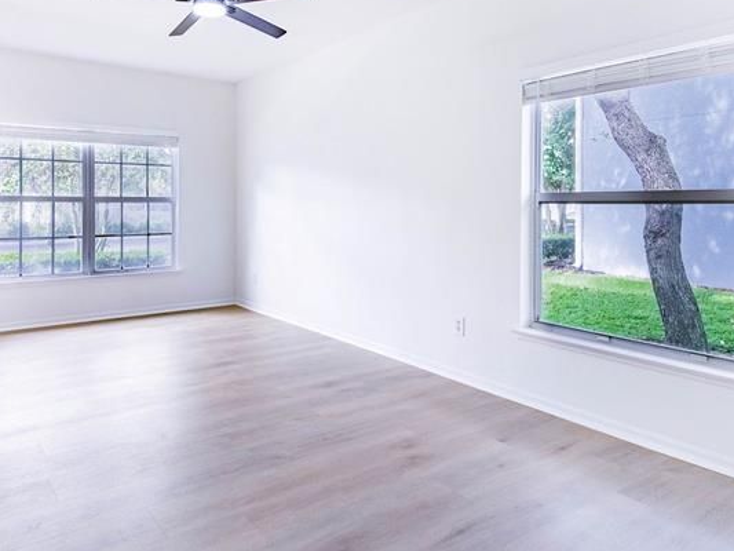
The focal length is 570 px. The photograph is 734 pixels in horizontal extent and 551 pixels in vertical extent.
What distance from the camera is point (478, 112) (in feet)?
11.9

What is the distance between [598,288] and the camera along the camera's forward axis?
3361 mm

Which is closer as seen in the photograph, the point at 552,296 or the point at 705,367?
the point at 705,367

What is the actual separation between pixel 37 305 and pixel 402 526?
14.1 feet

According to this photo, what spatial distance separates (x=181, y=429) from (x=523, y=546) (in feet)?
5.56

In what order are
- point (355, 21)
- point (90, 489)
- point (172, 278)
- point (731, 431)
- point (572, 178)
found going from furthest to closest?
point (172, 278) → point (355, 21) → point (572, 178) → point (731, 431) → point (90, 489)

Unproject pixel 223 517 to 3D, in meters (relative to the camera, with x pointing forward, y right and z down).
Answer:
(2.23, -0.56, 0.90)

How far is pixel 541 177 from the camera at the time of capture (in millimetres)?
3477

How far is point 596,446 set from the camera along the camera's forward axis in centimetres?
304

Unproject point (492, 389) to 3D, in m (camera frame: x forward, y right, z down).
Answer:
(3.75, 0.73, 0.67)

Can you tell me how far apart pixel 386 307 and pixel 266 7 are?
2388 millimetres

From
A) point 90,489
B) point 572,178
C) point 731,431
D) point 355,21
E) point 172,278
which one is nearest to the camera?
point 90,489

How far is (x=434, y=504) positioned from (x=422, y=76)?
9.15 ft

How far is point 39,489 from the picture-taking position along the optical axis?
7.59 ft

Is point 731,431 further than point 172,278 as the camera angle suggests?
No

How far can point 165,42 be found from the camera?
444 centimetres

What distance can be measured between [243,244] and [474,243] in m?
3.24

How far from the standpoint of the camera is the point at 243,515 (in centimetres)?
225

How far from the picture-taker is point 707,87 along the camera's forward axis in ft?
9.26

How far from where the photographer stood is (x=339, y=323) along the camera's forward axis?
196 inches

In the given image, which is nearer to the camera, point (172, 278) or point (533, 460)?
point (533, 460)

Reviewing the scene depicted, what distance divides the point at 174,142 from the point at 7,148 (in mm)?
1604

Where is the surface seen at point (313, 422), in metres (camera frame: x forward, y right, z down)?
(3.16, -0.31, 0.76)
